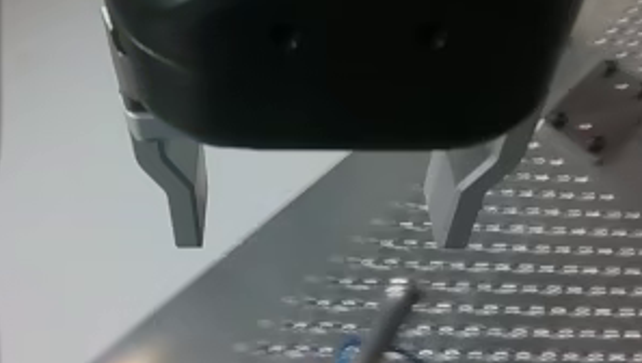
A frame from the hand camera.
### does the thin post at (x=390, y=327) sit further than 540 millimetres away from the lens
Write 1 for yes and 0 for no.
0

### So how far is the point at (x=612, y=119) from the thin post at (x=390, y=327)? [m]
0.345 metres

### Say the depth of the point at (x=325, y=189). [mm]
428 millimetres

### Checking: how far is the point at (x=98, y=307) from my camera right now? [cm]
35.8 centimetres

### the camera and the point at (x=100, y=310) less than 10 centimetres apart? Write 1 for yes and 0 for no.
0

